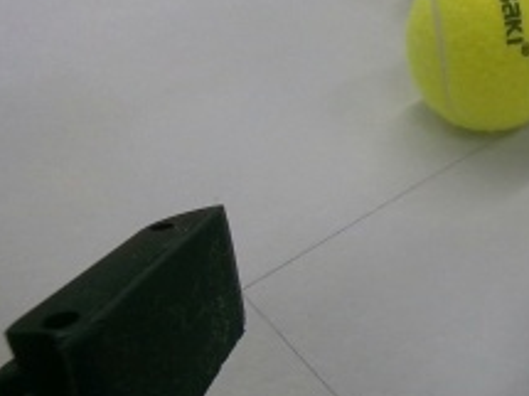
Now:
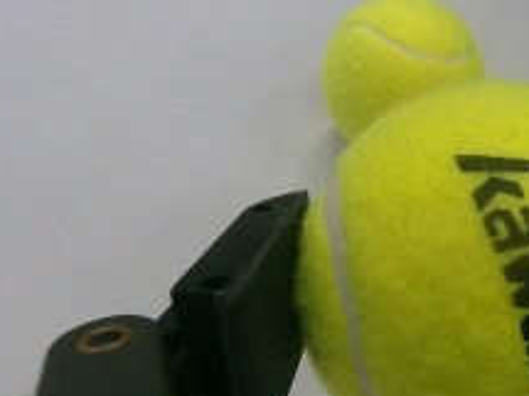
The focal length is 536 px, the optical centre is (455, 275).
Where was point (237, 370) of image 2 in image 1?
on the gripper
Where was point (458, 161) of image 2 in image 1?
out of view
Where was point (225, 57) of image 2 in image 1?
out of view
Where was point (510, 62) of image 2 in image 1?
out of view
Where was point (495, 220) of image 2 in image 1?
out of view
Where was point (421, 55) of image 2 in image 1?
out of view
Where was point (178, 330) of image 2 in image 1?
on the gripper
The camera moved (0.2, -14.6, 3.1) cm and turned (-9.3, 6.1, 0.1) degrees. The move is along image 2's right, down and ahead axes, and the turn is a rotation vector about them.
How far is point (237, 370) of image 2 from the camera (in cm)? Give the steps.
Same point in image 1: it moves with the camera, so can't triangulate
Estimated depth ~ 7.7 cm
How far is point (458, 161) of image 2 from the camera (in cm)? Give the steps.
Same point in image 1: out of view, so can't triangulate
Estimated depth ~ 7.9 cm
